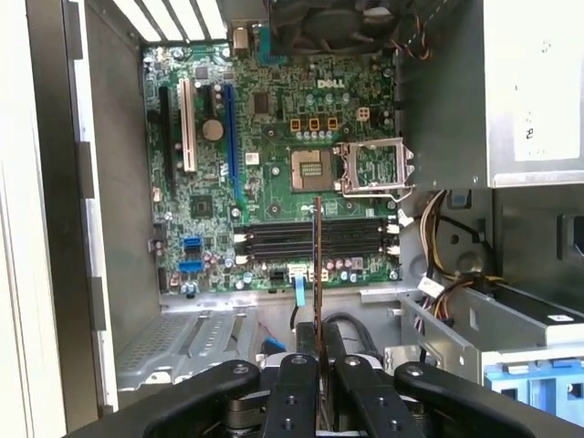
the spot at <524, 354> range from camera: 23 centimetres.
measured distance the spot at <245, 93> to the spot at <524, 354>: 31 centimetres.
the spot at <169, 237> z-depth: 36 centimetres.
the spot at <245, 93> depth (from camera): 35 centimetres.
